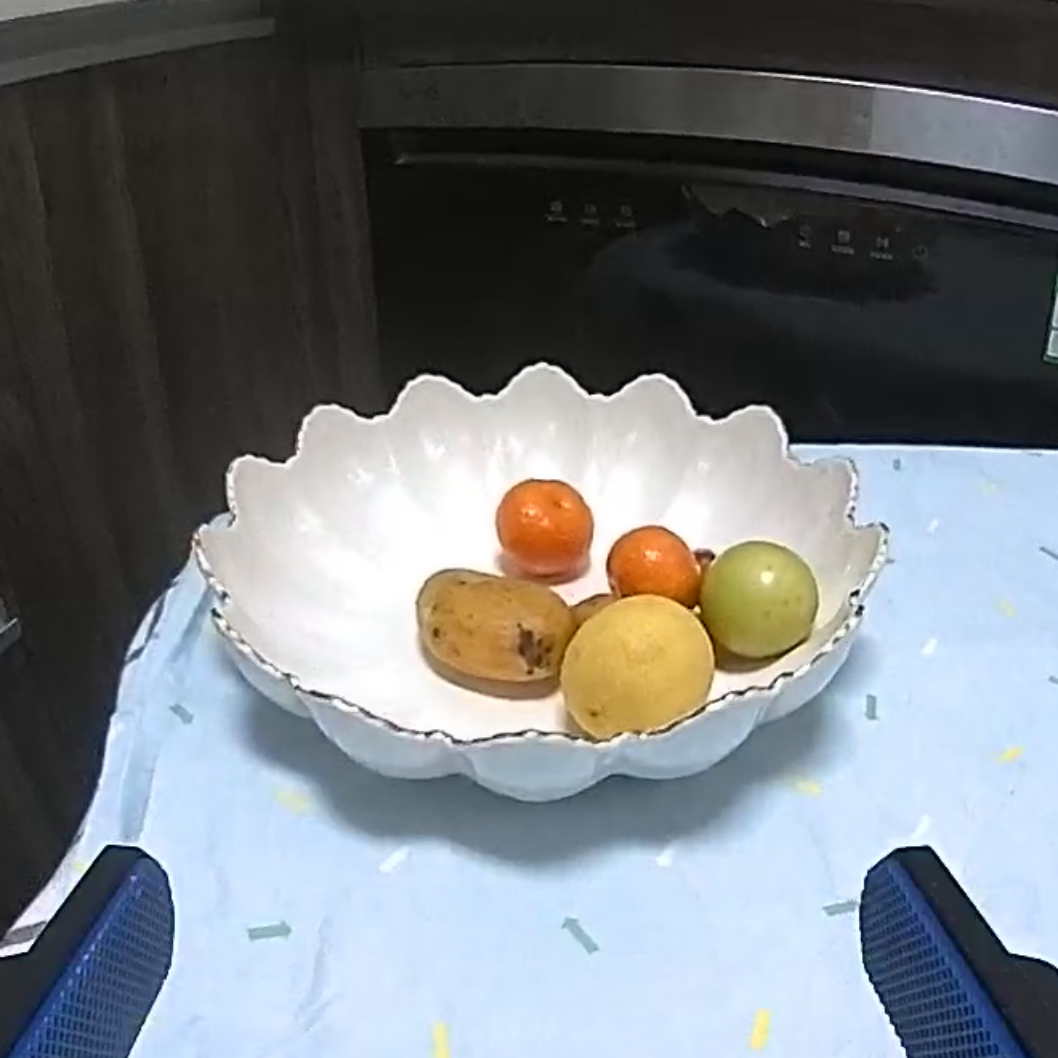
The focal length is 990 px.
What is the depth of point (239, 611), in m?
0.37
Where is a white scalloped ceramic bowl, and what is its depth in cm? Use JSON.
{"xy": [318, 553], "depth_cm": 44.9}
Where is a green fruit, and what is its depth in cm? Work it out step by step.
Location: (763, 597)
Opposite edges: (759, 541), (759, 659)
Size in the image = 659 - 541 = 118 px
True size: about 4.8 cm
Depth = focal length * true size / size in the image = 990 * 4.8 / 118 = 40.3 cm
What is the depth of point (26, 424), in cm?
56.1
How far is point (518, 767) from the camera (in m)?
0.30
